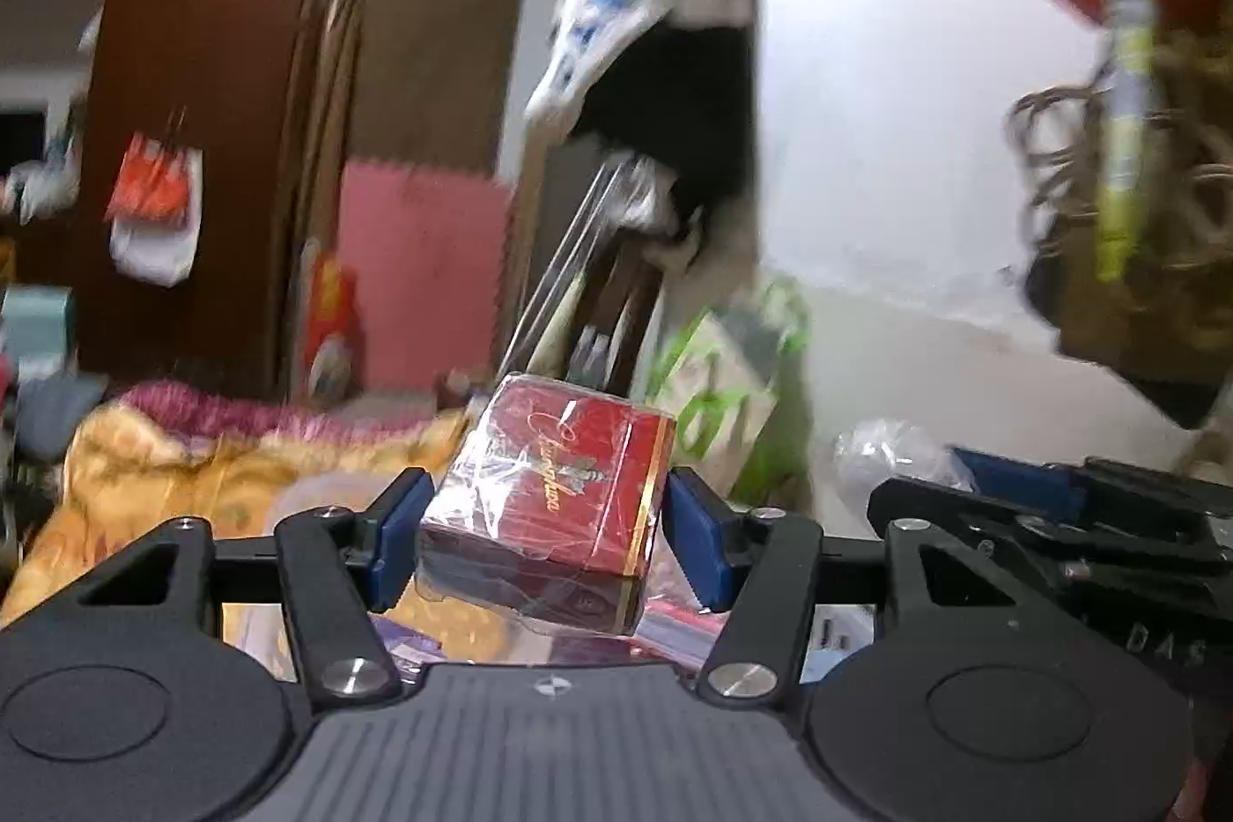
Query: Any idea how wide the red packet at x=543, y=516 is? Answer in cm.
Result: 4.6 centimeters
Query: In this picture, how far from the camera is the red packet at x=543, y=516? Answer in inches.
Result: 5.2 inches
